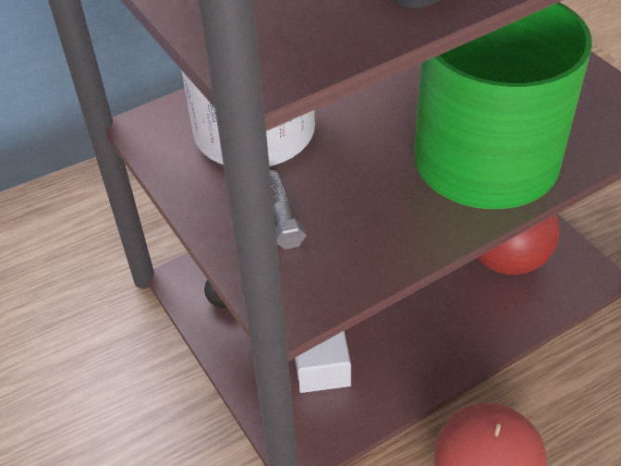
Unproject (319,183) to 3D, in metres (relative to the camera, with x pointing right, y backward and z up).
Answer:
(0.005, -0.517, 0.030)

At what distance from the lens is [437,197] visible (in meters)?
0.506

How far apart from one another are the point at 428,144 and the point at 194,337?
249 millimetres

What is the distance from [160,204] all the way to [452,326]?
249 mm

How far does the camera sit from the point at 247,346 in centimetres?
63.1

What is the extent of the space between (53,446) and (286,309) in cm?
24.0

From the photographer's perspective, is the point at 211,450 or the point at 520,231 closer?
the point at 520,231

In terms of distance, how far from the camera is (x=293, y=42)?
0.347m

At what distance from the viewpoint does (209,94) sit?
0.332 meters

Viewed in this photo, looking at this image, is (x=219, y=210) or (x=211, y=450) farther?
(x=211, y=450)

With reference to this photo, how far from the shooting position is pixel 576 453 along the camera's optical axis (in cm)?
57.5

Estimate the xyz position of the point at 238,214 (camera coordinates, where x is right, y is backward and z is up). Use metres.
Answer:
(-0.029, -0.340, 0.007)

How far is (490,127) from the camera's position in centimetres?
45.2

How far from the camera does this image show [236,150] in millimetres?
312

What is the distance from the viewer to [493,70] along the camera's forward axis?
529 mm

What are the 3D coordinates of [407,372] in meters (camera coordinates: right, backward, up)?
(0.070, -0.612, -0.100)

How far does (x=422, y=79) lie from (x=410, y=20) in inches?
4.89

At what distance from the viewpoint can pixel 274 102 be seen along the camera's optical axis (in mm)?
322

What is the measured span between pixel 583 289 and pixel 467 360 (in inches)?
4.51

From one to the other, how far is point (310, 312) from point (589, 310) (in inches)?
11.14
